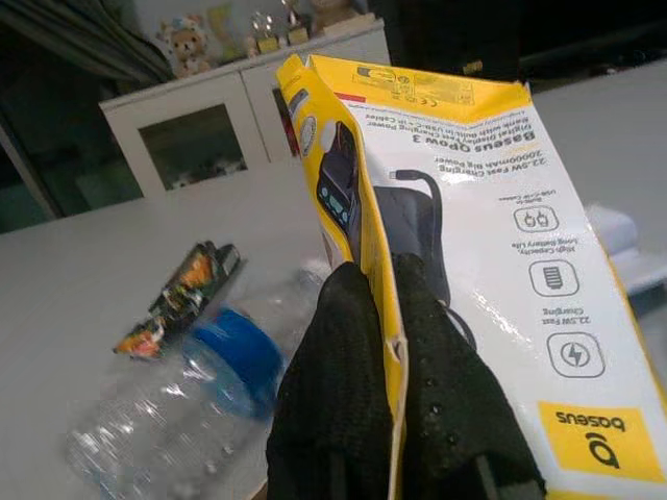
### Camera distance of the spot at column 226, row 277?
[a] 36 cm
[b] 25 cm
a

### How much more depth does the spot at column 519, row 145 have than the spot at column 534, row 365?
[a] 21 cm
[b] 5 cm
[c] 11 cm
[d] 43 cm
b

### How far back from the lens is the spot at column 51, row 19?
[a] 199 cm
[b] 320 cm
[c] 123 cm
c

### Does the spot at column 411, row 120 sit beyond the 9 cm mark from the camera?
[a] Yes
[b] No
a

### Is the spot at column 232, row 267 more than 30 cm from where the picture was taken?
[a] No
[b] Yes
b

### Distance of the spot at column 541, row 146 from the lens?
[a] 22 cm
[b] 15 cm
b

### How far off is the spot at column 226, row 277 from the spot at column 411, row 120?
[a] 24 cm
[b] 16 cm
a

